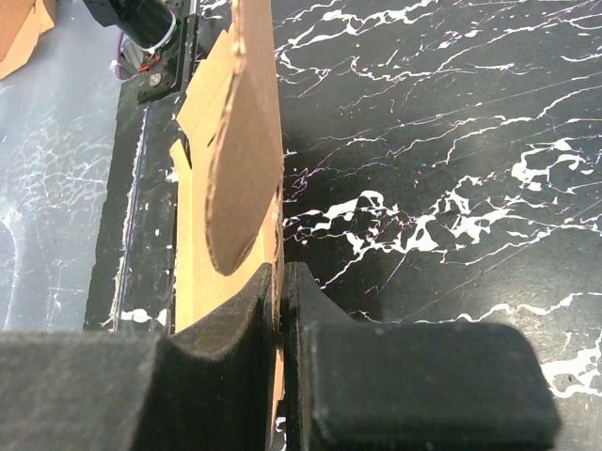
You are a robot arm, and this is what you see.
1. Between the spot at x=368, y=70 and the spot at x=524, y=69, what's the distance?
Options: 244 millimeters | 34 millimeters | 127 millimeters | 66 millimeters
127 millimeters
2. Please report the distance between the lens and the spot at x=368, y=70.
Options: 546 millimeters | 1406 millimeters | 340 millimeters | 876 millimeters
340 millimeters
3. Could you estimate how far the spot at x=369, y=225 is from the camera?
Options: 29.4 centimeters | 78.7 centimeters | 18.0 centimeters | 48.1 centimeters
29.4 centimeters
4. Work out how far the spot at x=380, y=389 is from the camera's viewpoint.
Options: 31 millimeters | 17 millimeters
31 millimeters
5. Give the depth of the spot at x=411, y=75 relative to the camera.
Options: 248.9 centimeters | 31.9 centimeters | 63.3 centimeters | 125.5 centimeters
31.9 centimeters
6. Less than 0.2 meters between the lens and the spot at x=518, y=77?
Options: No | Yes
No
